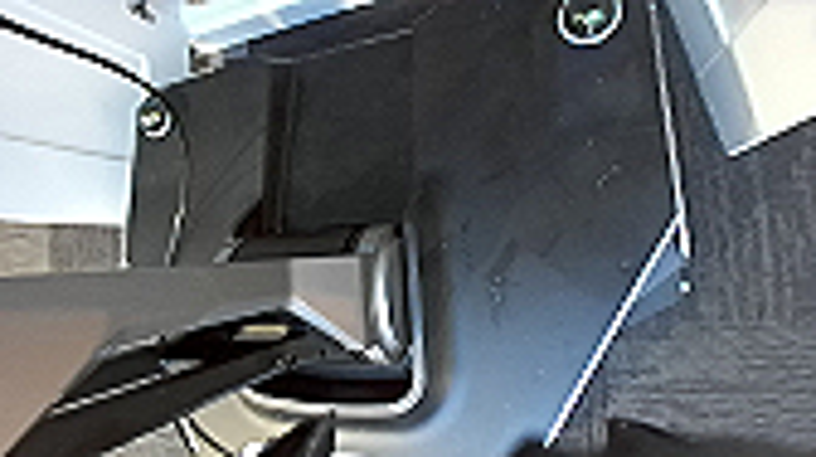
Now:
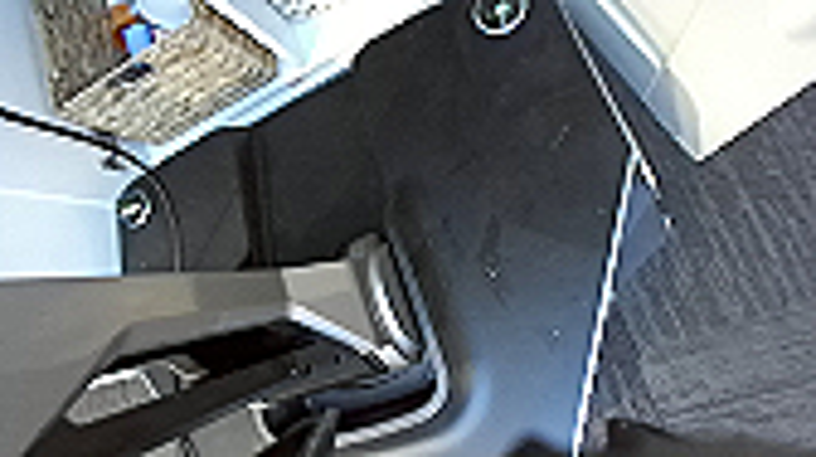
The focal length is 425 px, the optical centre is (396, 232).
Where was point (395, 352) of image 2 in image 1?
[381, 352]
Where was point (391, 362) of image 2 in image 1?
[374, 359]
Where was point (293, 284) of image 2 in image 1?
[299, 274]
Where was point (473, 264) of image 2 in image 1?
[480, 280]
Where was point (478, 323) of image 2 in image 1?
[468, 338]
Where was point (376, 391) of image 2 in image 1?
[353, 368]
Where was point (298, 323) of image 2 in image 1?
[293, 313]
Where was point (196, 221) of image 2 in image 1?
[215, 149]
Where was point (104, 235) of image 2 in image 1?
[121, 132]
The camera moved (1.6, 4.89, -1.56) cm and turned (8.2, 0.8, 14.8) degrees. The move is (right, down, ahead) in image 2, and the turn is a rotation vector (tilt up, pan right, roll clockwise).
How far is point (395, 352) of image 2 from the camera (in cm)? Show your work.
Same point in image 1: (381, 352)
Lens distortion: small
With the camera's turn undone = (381, 352) rotated by (-8.2, -0.8, -14.8) degrees = (415, 421)
Disparity in y = 421 - 352 = 69 px
Pixels from centre = 421 - 232 = 189 px
Depth = (focal length * move down - pixels from centre * move ahead) / disparity = (425 * 4.89 - 189 * (-1.56)) / 69 = (2078.25 - (-294.84)) / 69 = 2373.09 / 69 = 34.4 cm
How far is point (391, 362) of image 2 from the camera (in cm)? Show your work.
Same point in image 1: (374, 359)
Lens distortion: small
With the camera's turn undone = (374, 359) rotated by (-8.2, -0.8, -14.8) degrees = (410, 430)
Disparity in y = 430 - 362 = 68 px
Pixels from centre = 430 - 232 = 198 px
Depth = (focal length * move down - pixels from centre * move ahead) / disparity = (425 * 4.89 - 198 * (-1.56)) / 68 = (2078.25 - (-308.88)) / 68 = 2387.13 / 68 = 35.1 cm
